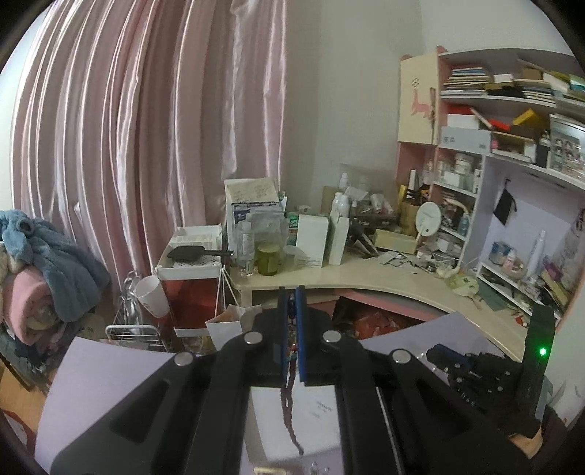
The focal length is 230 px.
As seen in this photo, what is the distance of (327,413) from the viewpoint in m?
0.321

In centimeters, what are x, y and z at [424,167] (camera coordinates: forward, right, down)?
(112.9, 79.5, -42.4)

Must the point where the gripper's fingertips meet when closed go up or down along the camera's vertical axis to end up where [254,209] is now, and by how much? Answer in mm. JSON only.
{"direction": "up", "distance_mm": 139}

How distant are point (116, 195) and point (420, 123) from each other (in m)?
1.510

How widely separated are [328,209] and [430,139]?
0.650 meters

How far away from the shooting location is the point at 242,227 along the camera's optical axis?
0.706m

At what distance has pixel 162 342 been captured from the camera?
68.1 cm

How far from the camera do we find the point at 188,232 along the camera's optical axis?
87.1 centimetres

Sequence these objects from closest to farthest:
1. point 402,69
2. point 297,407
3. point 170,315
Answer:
point 297,407
point 170,315
point 402,69

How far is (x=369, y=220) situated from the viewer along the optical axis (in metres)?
1.071

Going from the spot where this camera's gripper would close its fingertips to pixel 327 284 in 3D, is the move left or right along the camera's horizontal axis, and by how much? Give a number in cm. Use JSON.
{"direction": "right", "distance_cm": 12.5}

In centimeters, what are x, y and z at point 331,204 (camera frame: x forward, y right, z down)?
(109.9, 19.9, -17.3)

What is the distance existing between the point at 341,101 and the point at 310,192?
50.5 cm

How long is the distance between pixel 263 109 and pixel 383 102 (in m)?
0.678

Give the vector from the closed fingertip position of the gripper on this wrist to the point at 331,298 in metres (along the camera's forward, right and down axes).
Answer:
(0.718, 0.155, 0.198)

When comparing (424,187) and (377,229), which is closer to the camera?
(377,229)

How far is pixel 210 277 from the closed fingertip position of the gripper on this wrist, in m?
0.568

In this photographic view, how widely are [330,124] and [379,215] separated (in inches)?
20.59

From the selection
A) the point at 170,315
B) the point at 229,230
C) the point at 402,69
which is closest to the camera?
the point at 170,315

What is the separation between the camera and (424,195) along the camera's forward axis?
101.2cm

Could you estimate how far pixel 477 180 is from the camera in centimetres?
69.8

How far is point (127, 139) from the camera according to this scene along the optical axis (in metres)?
0.647

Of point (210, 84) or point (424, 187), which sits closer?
point (210, 84)

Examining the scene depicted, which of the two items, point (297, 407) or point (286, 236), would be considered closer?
point (297, 407)

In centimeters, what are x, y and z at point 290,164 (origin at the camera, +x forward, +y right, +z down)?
(101.3, -0.8, -34.5)

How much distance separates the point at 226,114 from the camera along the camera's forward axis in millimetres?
842

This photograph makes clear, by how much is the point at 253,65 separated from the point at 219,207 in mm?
675
